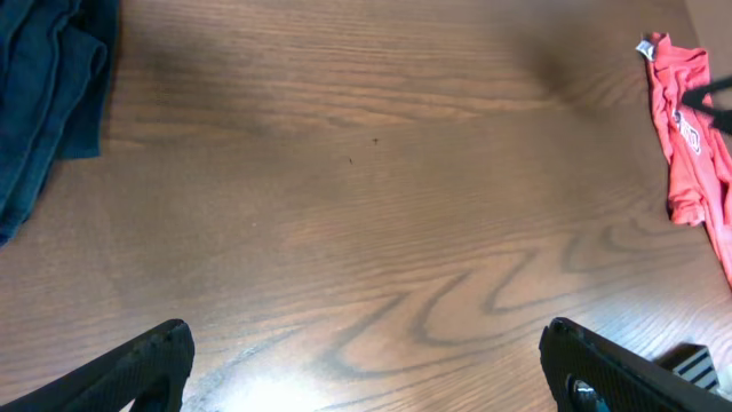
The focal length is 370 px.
Q: Camera-to-navy cloth at (57, 32) range, in mm? A rough figure will do. Number only.
A: 243
Q: What two moves in the plane at right angles to the fingers would put the TCP in line with the navy cloth at (57, 32), in mm? A rough figure will do.
A: left: 205 and up: 68
